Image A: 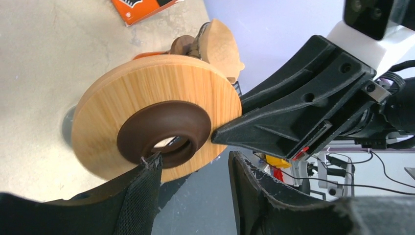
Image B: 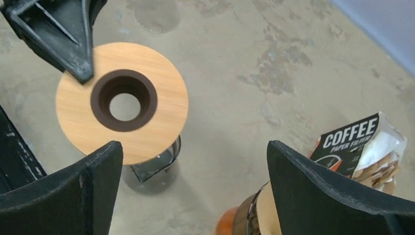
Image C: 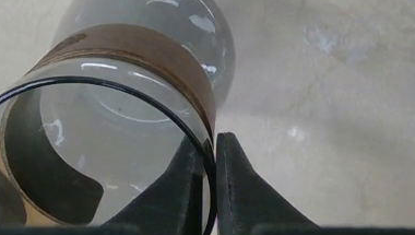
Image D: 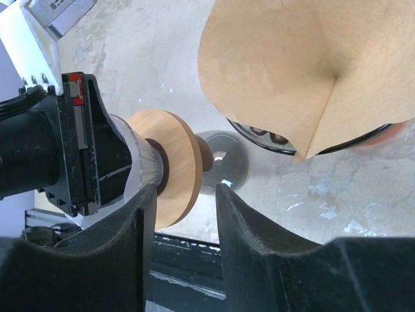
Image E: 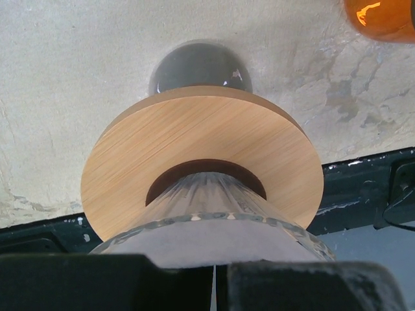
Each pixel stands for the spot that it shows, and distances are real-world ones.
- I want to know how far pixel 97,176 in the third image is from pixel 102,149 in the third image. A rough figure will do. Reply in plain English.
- It's about 1 centimeter.
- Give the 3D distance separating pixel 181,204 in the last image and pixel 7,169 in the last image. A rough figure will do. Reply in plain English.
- 28 centimeters or so.
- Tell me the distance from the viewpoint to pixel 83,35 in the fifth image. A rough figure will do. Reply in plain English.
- Looks like 23 centimeters.
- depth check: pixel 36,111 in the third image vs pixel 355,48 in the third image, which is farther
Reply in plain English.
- The more distant is pixel 355,48 in the third image.
